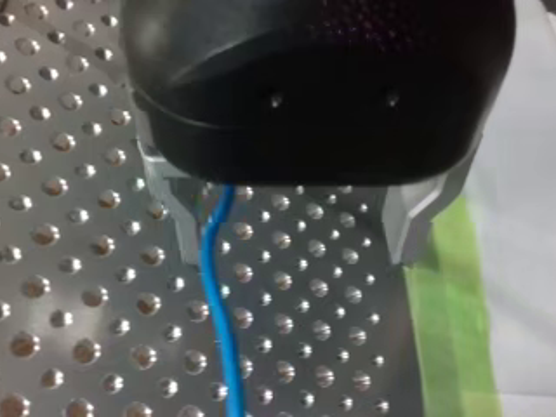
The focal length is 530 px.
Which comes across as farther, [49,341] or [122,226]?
[122,226]

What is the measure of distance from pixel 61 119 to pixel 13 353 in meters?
0.09

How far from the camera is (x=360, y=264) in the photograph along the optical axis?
0.26 meters

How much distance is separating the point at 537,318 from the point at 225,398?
21.4 cm

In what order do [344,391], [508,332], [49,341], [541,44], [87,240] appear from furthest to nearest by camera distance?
[541,44] → [508,332] → [344,391] → [87,240] → [49,341]

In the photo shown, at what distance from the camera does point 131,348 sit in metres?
0.19

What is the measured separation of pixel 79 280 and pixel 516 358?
0.24 m

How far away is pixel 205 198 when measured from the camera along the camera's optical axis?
0.23m

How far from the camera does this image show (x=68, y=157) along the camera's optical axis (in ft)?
0.68

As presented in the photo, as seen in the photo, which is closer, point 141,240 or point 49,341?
point 49,341

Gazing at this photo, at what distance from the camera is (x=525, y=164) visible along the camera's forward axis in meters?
0.39

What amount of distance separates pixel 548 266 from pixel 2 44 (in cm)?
33.5

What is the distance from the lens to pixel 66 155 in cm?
20.6

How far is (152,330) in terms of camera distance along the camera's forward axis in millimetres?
196

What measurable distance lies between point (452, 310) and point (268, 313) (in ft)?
0.38

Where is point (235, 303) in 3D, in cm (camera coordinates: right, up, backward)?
(-1.8, -4.0, -21.9)

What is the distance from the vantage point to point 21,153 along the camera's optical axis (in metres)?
0.20

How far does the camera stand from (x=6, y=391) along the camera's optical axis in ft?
0.54

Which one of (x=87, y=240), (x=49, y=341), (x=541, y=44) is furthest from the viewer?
(x=541, y=44)

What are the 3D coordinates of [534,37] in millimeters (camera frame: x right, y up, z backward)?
(230, 153, -489)

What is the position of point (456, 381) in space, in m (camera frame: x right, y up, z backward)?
(0.089, -0.087, -0.266)

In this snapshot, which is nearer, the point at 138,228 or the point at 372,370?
the point at 138,228
